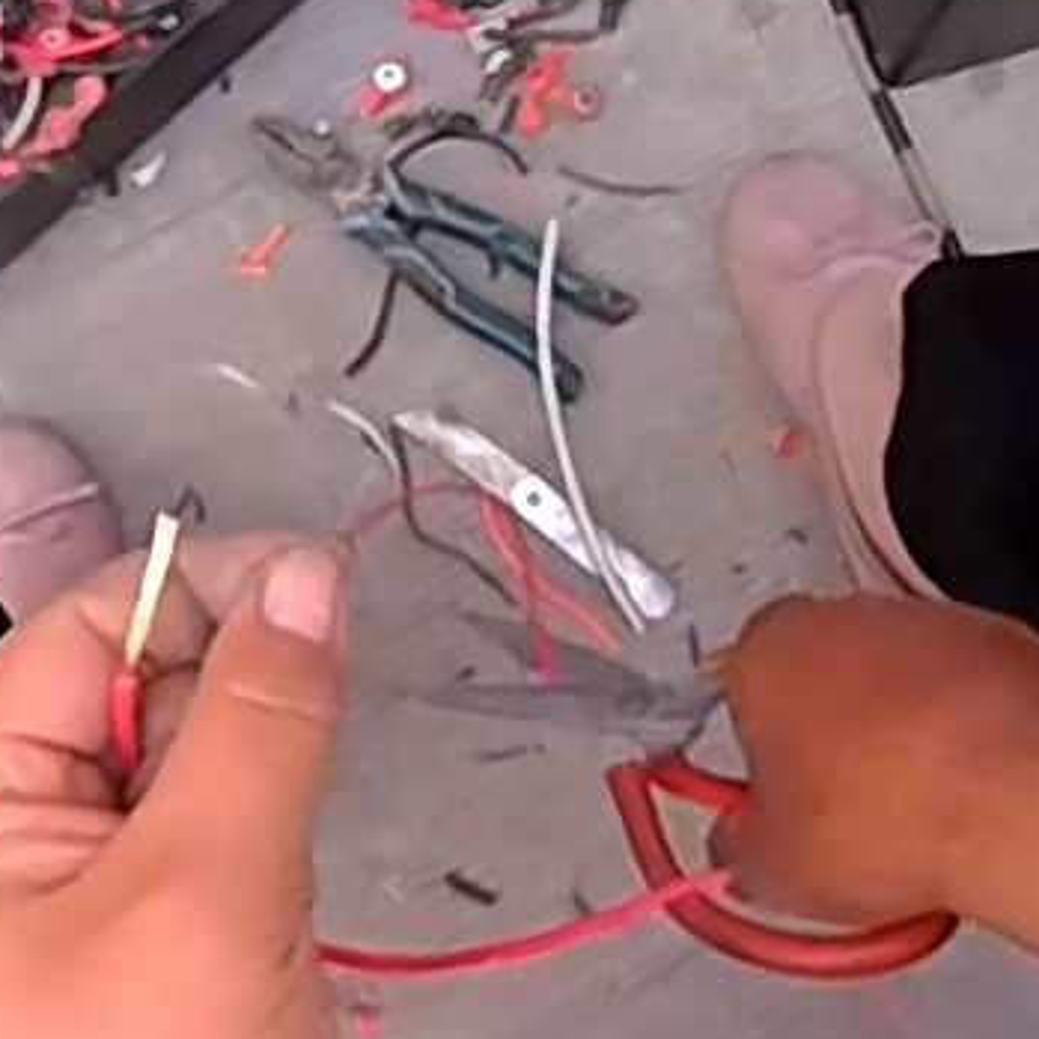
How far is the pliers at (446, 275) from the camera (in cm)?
88.5
